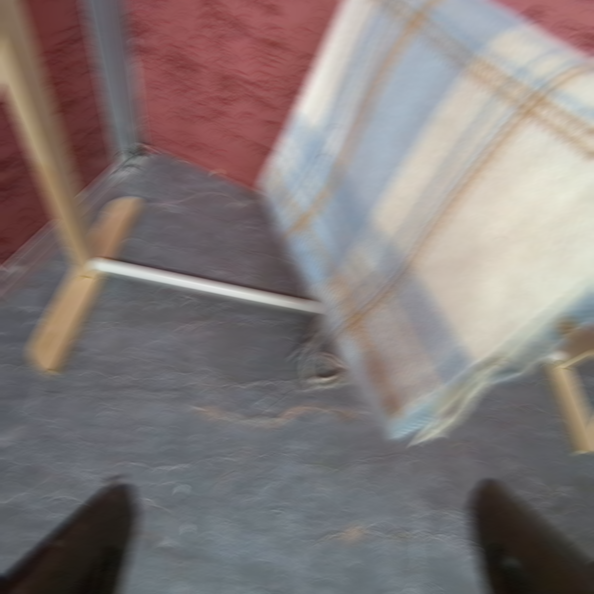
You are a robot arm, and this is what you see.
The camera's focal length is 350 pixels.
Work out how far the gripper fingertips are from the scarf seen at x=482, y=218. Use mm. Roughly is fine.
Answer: about 147 millimeters
